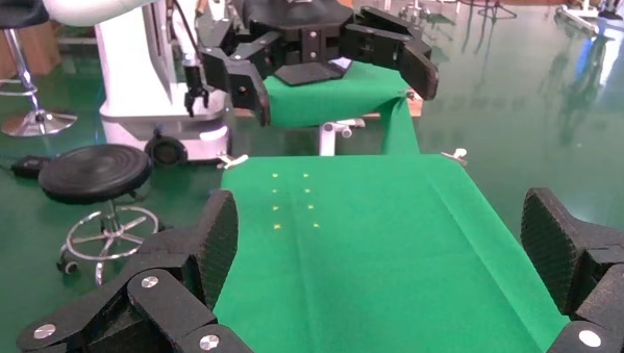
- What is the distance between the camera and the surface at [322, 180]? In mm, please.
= 945
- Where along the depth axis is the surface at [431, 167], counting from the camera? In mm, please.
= 990
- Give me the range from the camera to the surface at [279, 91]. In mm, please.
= 1345
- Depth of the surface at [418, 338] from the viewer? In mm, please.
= 611
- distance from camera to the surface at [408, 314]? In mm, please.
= 645
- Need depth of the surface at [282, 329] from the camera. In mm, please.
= 626
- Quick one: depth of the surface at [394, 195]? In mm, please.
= 897
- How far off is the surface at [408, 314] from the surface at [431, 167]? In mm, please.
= 429
